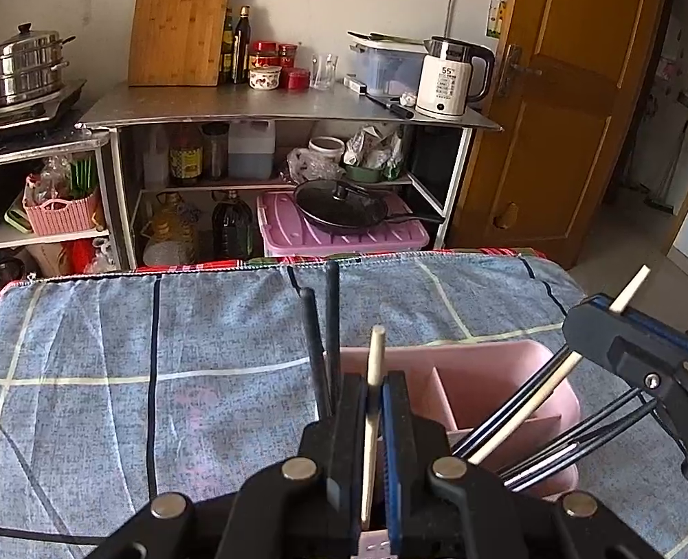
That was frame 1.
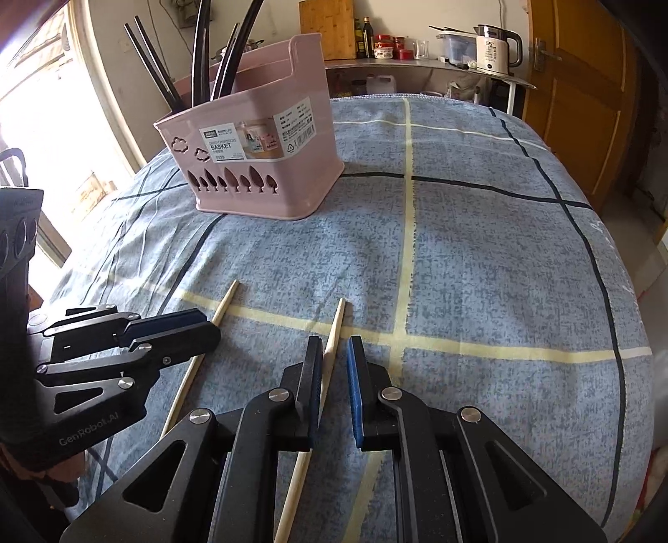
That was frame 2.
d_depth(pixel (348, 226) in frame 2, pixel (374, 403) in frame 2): 0.104m
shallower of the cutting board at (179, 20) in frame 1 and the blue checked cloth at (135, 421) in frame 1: the blue checked cloth
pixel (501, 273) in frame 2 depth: 0.135m
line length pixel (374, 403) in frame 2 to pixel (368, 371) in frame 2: 0.018m
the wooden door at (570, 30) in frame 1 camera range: 1.116m
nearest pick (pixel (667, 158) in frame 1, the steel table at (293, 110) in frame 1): the steel table at (293, 110) in frame 1
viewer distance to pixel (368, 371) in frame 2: 0.092m
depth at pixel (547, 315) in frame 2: 0.112m
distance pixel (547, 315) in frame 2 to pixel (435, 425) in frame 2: 0.110m
